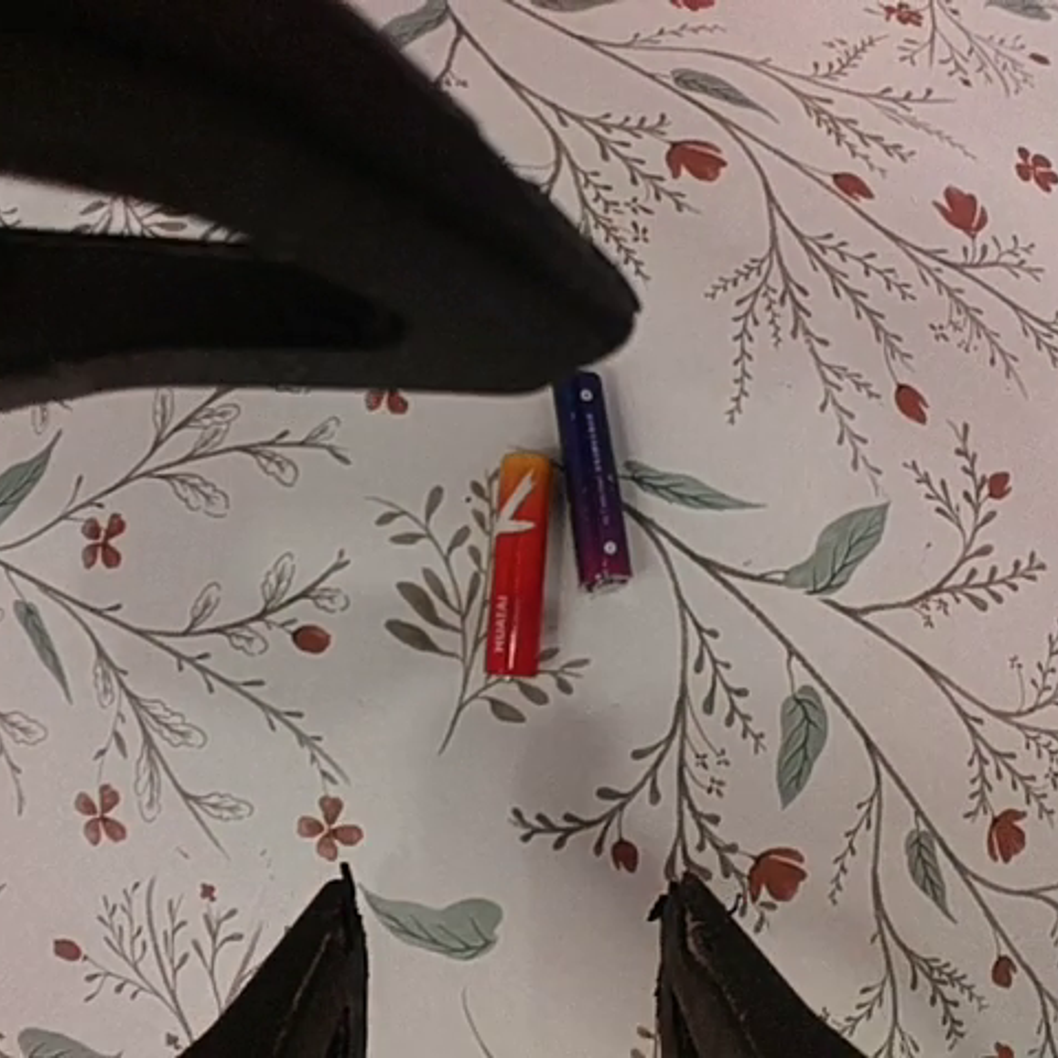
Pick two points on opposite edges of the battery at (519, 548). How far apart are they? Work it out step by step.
Physical size ~ 4.2 cm
Endpoints: (510, 674), (526, 452)
Size in the image = sqrt((526 - 510)**2 + (674 - 452)**2) = 223 px
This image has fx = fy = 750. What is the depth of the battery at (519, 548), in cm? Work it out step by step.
Depth = focal length * physical size / size in the image = 750 * 4.2 / 223 = 14.1 cm
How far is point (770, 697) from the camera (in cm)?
13.7
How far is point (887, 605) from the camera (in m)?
0.139
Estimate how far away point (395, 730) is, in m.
0.142
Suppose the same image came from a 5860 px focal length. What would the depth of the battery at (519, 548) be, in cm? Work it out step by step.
Depth = focal length * physical size / size in the image = 5860 * 4.2 / 223 = 110.4 cm
